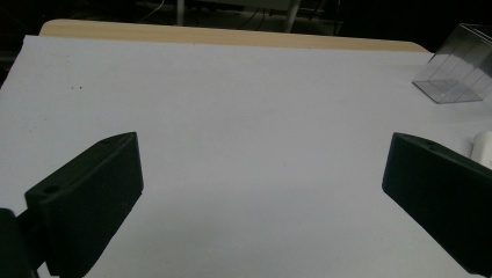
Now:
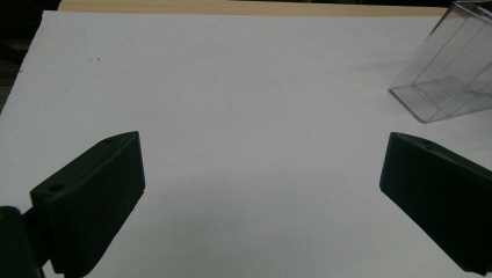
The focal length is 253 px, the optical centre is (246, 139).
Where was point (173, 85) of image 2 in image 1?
[156, 115]
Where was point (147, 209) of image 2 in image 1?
[127, 244]
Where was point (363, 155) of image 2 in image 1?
[338, 186]
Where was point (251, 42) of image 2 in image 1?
[233, 72]
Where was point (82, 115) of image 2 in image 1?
[63, 146]
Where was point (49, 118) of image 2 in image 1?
[26, 150]
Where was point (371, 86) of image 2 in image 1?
[346, 117]
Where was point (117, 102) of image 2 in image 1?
[99, 132]
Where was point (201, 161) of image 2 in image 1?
[182, 194]
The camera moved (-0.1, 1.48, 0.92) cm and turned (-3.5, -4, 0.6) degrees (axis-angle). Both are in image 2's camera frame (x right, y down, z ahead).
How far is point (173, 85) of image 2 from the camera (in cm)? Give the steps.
Match in image 1: (156, 115)
Lens distortion: small
Corrected for the turn = (156, 115) rotated by (3.5, 4, -0.6) degrees = (175, 101)
Disparity in y = 101 - 85 = 16 px
Pixels from centre = 101 - 139 = -38 px
Depth = (focal length * move down - pixels from centre * move ahead) / disparity = (253 * 1.48 - (-38) * 0.92) / 16 = (374.44 - (-34.96)) / 16 = 409.4 / 16 = 25.6 cm
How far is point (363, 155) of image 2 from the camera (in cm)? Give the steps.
Match in image 1: (338, 186)
Lens distortion: small
Corrected for the turn = (338, 186) rotated by (3.5, 4, -0.6) degrees = (358, 170)
Disparity in y = 170 - 155 = 15 px
Pixels from centre = 170 - 139 = 31 px
Depth = (focal length * move down - pixels from centre * move ahead) / disparity = (253 * 1.48 - 31 * 0.92) / 15 = (374.44 - 28.52) / 15 = 345.92 / 15 = 23.1 cm
